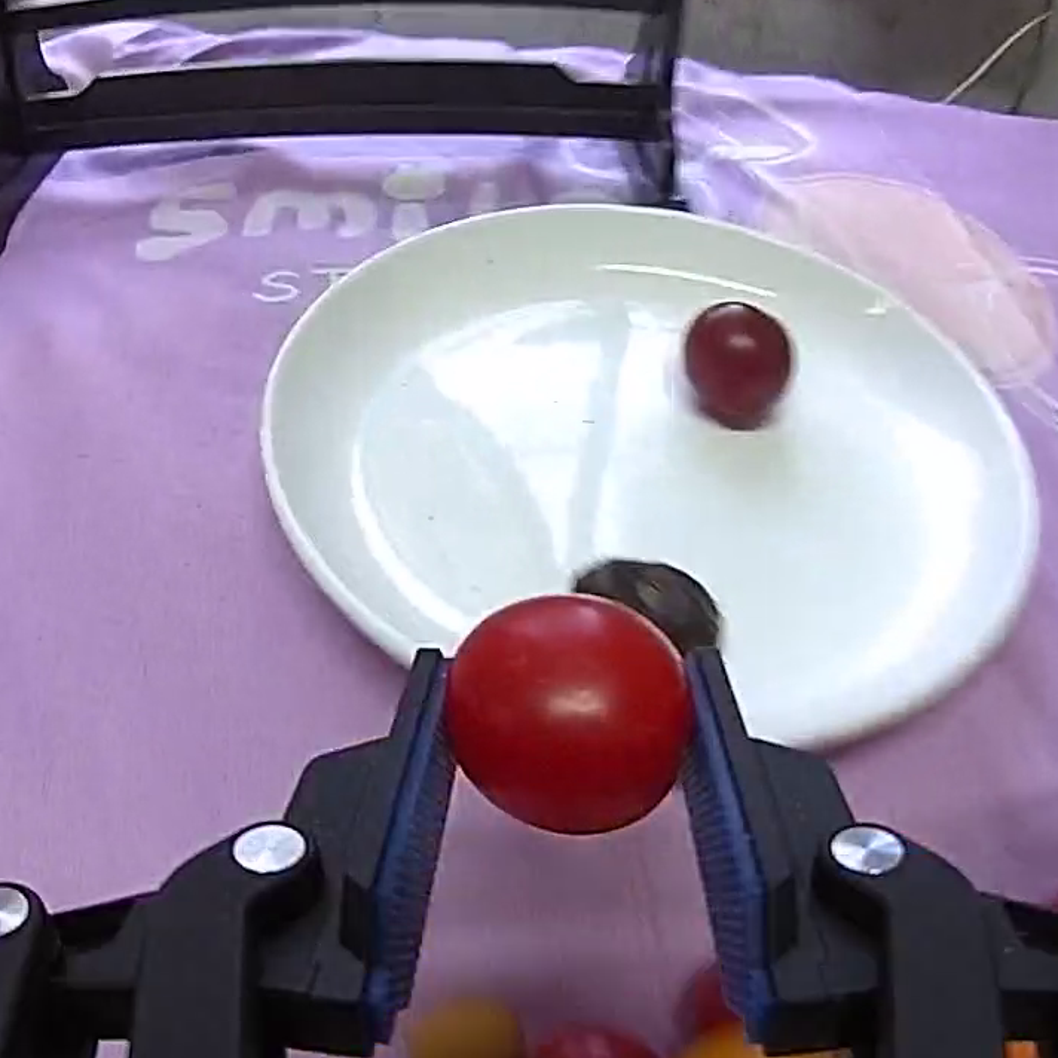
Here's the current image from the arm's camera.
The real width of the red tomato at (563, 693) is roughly 2.9 cm.
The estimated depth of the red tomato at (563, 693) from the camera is 10.3 cm.
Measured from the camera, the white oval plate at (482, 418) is 32.1 cm away.
